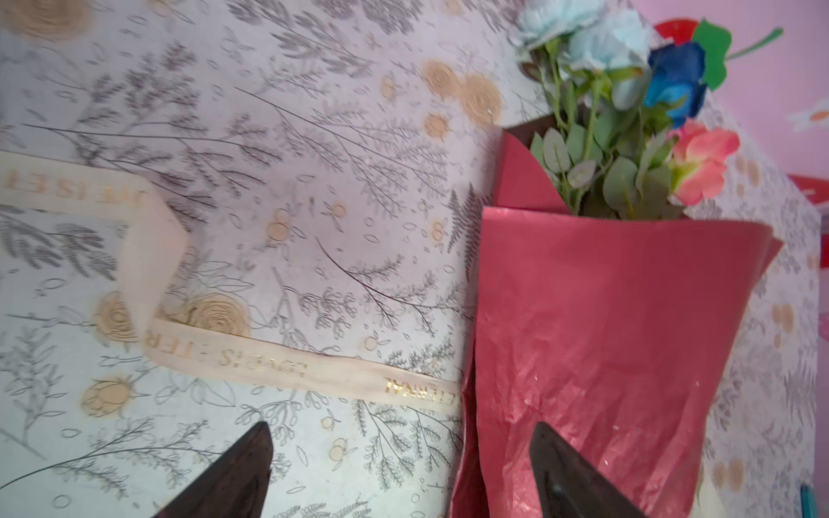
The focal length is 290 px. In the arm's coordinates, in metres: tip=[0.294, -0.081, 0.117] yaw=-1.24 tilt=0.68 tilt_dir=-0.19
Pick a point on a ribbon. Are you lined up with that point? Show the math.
Ribbon: pixel (269, 363)
Going straight down, the gripper lands at: (339, 370)
Offset right in the image: about -0.043 m
Offset up in the image: about 0.006 m
Image right, in the arm's axes = (cos(yaw), sin(yaw)) = (cos(-1.24), sin(-1.24)) = (0.325, -0.946)
Image up, in the arm's axes = (-sin(yaw), cos(yaw)) = (0.946, 0.325)
Move = offset right * image right + offset up * image up = -0.043 * (0.325, -0.946) + 0.006 * (0.946, 0.325) = (-0.008, 0.043) m
Target = tip + move = (0.294, -0.081) + (-0.008, 0.043) = (0.286, -0.038) m
Length of the move = sqrt((-0.008)^2 + 0.043^2) = 0.044 m
Lined up (within 0.02 m)? 0.044 >= 0.02, so no
